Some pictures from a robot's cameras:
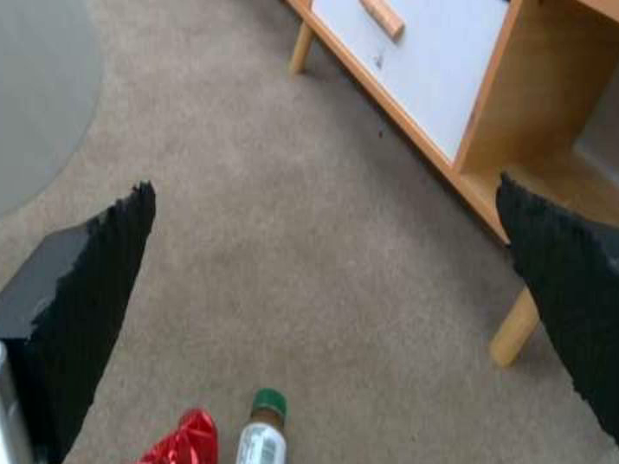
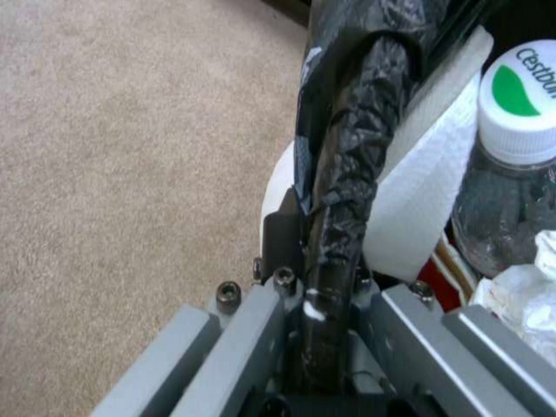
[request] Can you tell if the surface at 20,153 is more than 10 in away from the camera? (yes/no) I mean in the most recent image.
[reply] Yes.
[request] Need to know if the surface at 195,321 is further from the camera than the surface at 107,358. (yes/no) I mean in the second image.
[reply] No.
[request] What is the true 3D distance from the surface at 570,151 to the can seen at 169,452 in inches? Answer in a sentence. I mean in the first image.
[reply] In the real scene, the surface at 570,151 and the can seen at 169,452 are separated by 29.4 in, point to point.
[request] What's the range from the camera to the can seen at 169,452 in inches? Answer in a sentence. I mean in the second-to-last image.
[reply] Seen from the camera, the can seen at 169,452 lies at a depth of 17.0 in.
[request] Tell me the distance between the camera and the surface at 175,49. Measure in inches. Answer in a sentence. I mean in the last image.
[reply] Seen from the camera, the surface at 175,49 lies at a depth of 28.7 in.
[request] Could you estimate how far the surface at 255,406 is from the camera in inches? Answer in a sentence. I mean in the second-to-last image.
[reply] The image puts the surface at 255,406 at a depth of 19.1 in.
